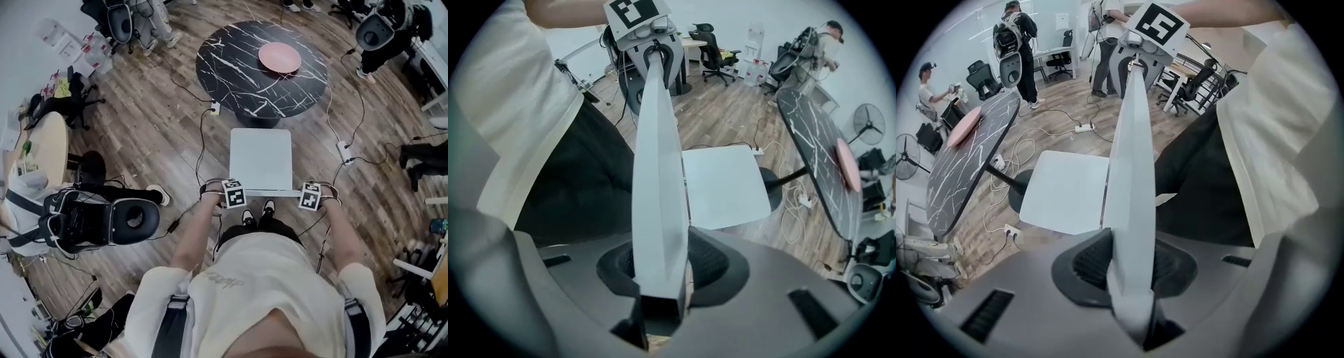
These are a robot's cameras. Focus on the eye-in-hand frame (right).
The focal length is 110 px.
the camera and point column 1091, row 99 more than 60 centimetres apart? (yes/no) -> Yes.
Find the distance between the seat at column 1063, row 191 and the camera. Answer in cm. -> 41.6 centimetres.
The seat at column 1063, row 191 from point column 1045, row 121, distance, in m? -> 1.296 metres.
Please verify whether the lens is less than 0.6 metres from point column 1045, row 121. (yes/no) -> No.
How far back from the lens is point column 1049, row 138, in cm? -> 103.1 centimetres.
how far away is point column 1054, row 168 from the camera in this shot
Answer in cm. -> 45.5 centimetres.
